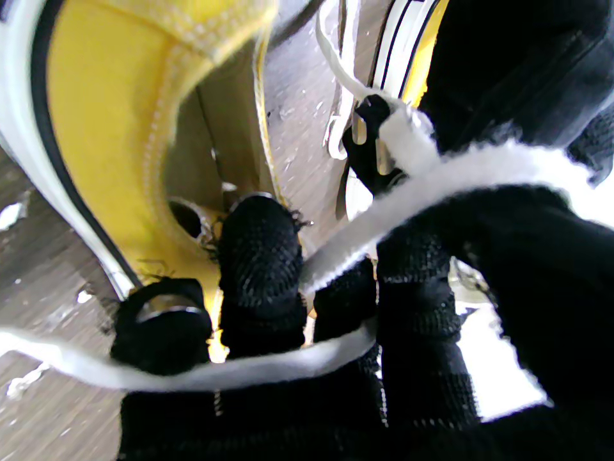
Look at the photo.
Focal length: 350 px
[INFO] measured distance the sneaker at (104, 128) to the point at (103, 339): 5.1 inches.
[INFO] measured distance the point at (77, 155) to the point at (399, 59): 11.1 inches.
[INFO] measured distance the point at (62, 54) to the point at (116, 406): 7.9 inches.
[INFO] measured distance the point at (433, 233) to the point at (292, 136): 6.8 inches.
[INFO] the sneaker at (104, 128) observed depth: 3.1 inches.
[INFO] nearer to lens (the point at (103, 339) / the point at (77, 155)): The point at (77, 155).
